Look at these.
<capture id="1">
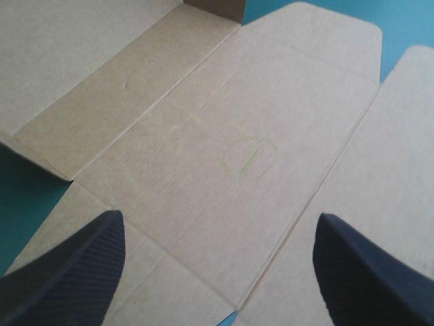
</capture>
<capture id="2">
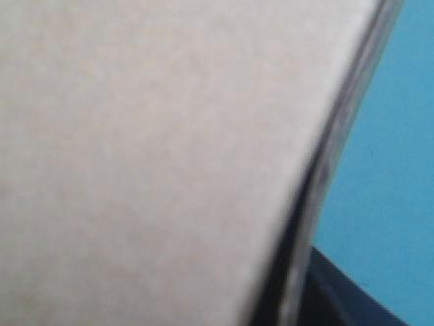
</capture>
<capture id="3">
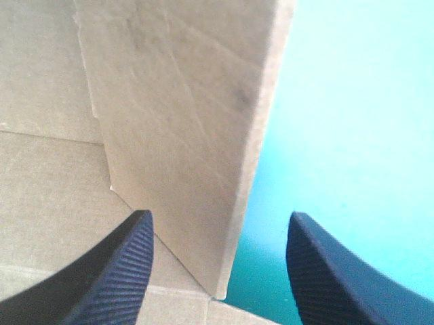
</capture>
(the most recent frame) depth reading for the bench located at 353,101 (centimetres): 23.9
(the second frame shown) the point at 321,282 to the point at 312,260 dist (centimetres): 1.4
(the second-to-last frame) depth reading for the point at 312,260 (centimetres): 11.3
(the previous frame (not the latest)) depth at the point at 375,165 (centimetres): 22.9
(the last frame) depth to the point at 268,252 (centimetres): 25.0
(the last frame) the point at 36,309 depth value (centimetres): 6.3
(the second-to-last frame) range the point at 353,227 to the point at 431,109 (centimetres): 7.1
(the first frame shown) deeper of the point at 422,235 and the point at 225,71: point at 225,71
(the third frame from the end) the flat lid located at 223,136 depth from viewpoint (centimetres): 33.2
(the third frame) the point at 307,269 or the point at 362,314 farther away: point at 307,269
